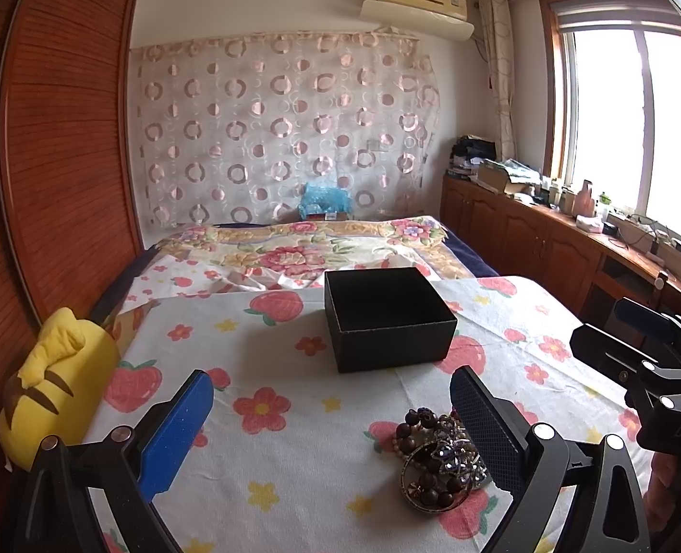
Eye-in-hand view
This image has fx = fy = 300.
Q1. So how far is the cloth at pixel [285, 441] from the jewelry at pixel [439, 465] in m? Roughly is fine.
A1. Roughly 0.13 meters.

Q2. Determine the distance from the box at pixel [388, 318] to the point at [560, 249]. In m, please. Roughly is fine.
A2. Best guess: 1.35 meters.

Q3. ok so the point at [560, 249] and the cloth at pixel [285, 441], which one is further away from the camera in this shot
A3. the point at [560, 249]

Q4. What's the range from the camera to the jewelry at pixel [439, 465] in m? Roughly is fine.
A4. About 0.18 meters.

